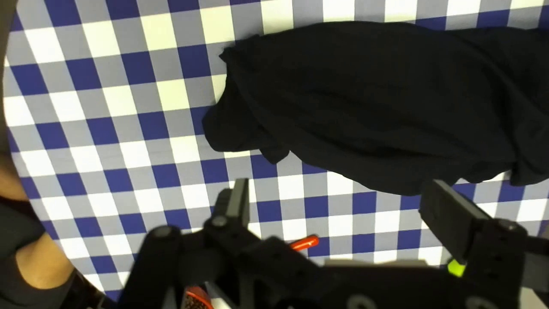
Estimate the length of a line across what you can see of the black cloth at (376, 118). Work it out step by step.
Actual span ≈ 22.5 cm
Edges: (374, 188), (380, 23)
Apparent span = √((380 - 374)² + (188 - 23)²) = 165 px
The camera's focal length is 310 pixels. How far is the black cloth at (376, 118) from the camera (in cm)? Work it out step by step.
Distance = focal length × actual span / apparent span = 310 × 22.5 / 165 = 42.3 cm
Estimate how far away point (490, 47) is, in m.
0.39
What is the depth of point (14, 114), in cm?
47.5
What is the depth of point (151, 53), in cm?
43.5
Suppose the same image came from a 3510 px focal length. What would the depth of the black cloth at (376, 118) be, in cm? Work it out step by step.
Distance = focal length × actual span / apparent span = 3510 × 22.5 / 165 = 478.6 cm
